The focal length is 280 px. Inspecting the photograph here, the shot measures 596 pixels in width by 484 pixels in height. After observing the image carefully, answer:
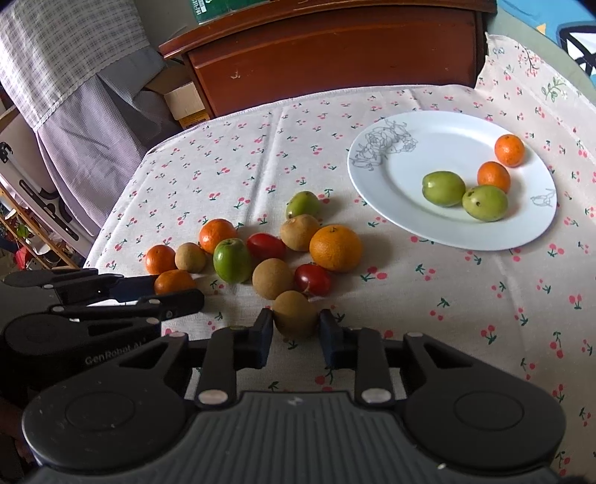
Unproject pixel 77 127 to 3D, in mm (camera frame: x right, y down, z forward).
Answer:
(-474, -270, 421)

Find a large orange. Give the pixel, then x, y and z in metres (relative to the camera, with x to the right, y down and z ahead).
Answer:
(335, 248), at (0.026, -0.001, 0.173)

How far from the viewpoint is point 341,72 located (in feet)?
1.10

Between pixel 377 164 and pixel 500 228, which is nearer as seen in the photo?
pixel 500 228

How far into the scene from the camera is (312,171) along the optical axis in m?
0.27

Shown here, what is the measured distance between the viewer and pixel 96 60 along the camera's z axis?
14.07 inches

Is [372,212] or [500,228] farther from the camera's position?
[372,212]

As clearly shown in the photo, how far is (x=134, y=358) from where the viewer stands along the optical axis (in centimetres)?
7.0

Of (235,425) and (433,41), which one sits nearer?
(235,425)

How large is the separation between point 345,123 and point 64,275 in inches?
12.91

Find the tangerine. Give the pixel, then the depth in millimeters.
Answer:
[174,282], 191 millimeters

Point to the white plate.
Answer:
(391, 179)

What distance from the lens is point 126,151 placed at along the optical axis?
50.0 cm

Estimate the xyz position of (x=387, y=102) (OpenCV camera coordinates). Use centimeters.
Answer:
(12.6, -19.9, 32.2)

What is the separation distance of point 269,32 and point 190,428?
0.41 metres

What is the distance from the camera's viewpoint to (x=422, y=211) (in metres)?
0.19

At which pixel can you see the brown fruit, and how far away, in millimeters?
(294,315), 137 millimeters

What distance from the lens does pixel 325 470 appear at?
1.43 inches

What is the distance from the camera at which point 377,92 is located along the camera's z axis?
340 millimetres

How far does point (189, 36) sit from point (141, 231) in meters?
0.28

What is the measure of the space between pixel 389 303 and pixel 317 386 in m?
0.07

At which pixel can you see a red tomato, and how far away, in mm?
[313, 279], 174 mm
